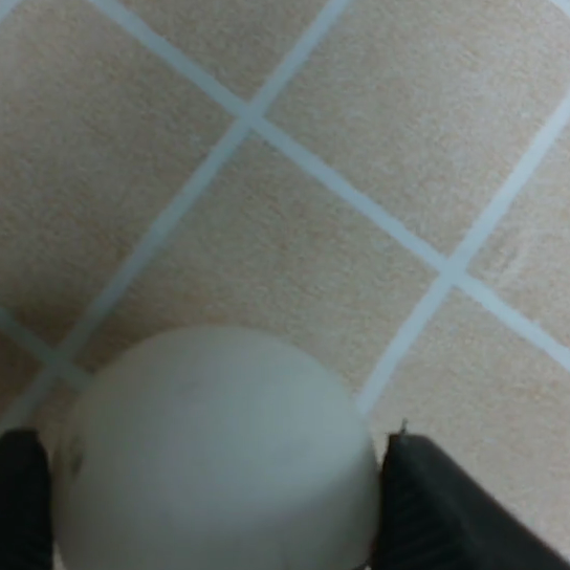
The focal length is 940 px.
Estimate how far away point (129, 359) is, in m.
0.12
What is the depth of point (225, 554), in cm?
9.9
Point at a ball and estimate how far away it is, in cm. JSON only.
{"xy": [216, 507], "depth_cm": 10.0}
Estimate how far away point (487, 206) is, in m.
0.15
